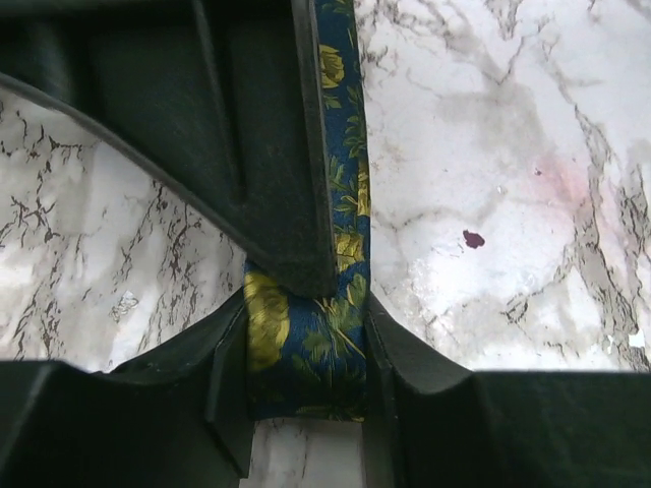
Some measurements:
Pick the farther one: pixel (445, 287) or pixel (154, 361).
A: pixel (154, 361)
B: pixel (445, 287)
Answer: B
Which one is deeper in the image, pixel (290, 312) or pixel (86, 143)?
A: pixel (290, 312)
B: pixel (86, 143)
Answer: B
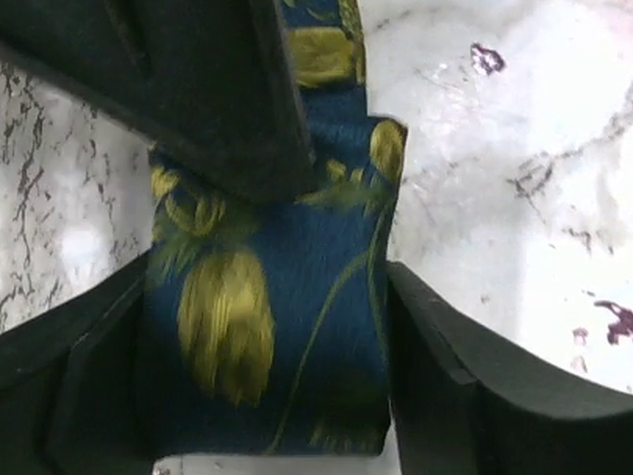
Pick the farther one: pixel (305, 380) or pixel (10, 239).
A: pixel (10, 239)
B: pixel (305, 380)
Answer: A
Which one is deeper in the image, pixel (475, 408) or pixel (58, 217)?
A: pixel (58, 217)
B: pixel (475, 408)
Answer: A
